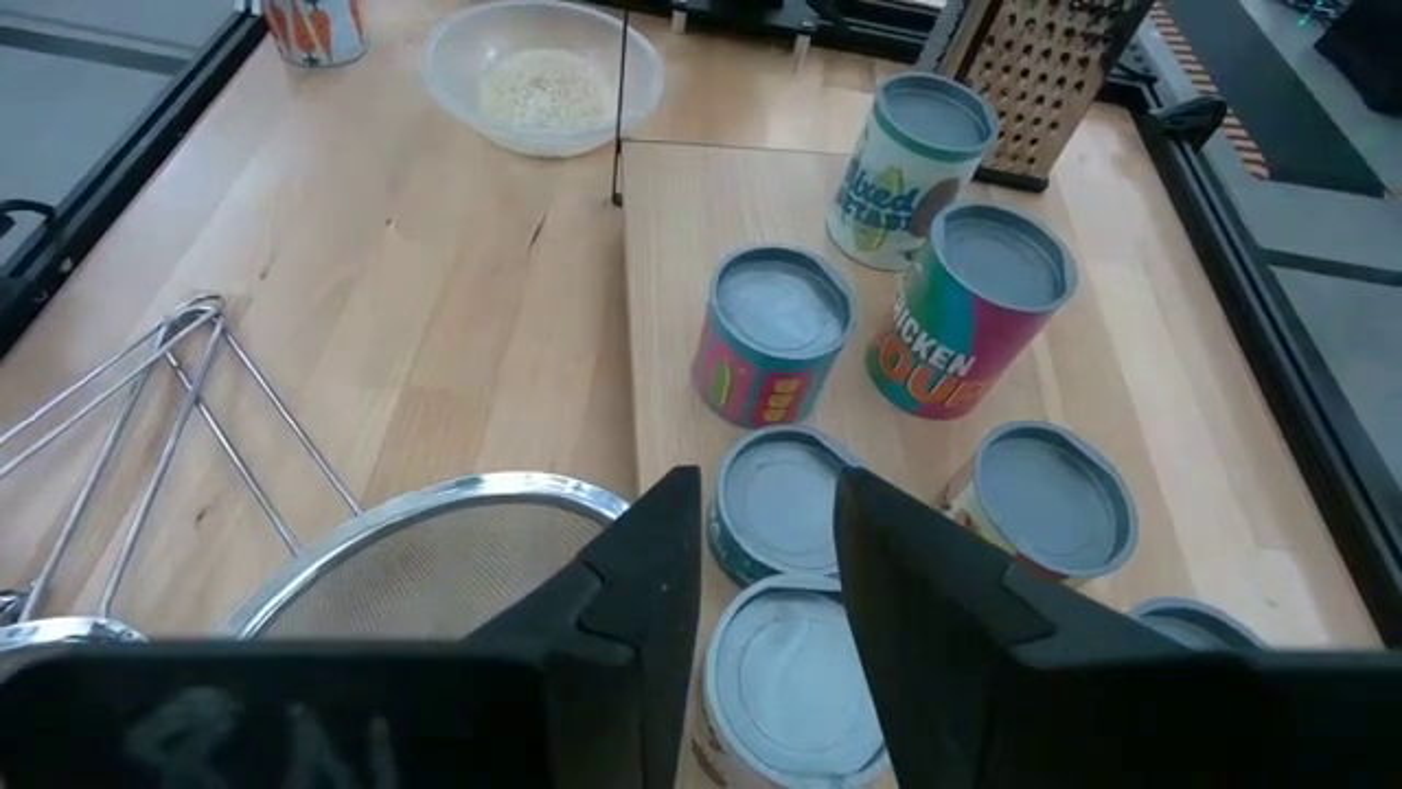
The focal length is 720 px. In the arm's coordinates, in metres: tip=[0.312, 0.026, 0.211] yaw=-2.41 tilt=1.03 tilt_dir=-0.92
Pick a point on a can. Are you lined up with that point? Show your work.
Can: at (780, 310)
Spot straight below the gripper: (646, 779)
Gap right in the image ≈ 0.043 m
Gap up in the image ≈ 0.174 m
Image right, in the arm's axes = (cos(yaw), sin(yaw)) = (cos(-2.41), sin(-2.41)) = (-0.744, -0.668)
Image up, in the arm's axes = (-sin(yaw), cos(yaw)) = (0.668, -0.744)
Move = gap right × image right + gap up × image up = 0.043 × (-0.744, -0.668) + 0.174 × (0.668, -0.744) = (0.084, -0.158) m
Goal = tip + move = (0.312, 0.026) + (0.084, -0.158) = (0.396, -0.132) m
Length of the move = √(0.084² + (-0.158)²) = 0.179 m
Lined up (within 0.02 m)? 0.179 ≥ 0.02, so no
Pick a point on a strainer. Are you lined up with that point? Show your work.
Strainer: at (445, 555)
Spot straight below the gripper: (646, 779)
Gap right in the image ≈ -0.091 m
Gap up in the image ≈ 0.079 m
Image right, in the arm's axes = (cos(yaw), sin(yaw)) = (cos(-2.41), sin(-2.41)) = (-0.744, -0.668)
Image up, in the arm's axes = (-sin(yaw), cos(yaw)) = (0.668, -0.744)
Move = gap right × image right + gap up × image up = -0.091 × (-0.744, -0.668) + 0.079 × (0.668, -0.744) = (0.120, 0.002) m
Goal = tip + move = (0.312, 0.026) + (0.120, 0.002) = (0.432, 0.028) m
Length of the move = √(0.120² + 0.002²) = 0.120 m
Lined up (within 0.02 m)? 0.120 ≥ 0.02, so no
